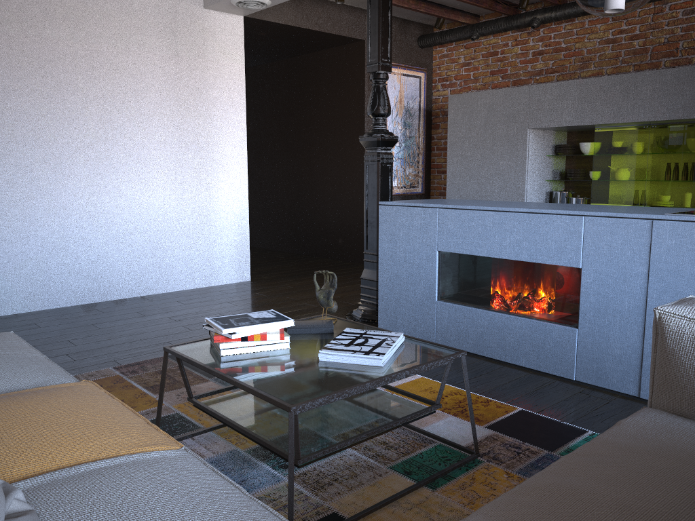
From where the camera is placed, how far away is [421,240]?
359cm

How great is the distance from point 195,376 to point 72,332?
1365mm

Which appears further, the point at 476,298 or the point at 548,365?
the point at 476,298

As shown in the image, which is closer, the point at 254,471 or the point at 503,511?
the point at 503,511

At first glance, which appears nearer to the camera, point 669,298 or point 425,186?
point 669,298

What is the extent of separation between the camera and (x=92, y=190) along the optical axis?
4.70m

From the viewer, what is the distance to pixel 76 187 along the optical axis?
15.1 feet

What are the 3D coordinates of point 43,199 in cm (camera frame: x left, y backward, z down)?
(226, -447, -49)

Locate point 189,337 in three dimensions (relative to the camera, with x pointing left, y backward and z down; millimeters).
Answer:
(997, -3785, 460)

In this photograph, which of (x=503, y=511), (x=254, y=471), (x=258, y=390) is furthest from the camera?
(x=254, y=471)

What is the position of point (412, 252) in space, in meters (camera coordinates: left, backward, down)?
(-0.39, -3.66, -0.07)

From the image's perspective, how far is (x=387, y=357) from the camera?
6.55 feet

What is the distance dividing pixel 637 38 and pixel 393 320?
3681 millimetres

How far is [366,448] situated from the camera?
88.2 inches

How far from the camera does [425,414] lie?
6.81 feet

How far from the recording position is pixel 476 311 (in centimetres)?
334

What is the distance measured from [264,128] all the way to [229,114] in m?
2.56

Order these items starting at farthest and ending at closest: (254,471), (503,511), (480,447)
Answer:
(480,447) → (254,471) → (503,511)

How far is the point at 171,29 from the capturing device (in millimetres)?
4974

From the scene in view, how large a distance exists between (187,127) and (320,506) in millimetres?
4047

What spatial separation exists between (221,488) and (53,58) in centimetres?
418

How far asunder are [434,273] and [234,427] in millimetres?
1883

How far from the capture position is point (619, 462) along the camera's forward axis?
4.38 feet
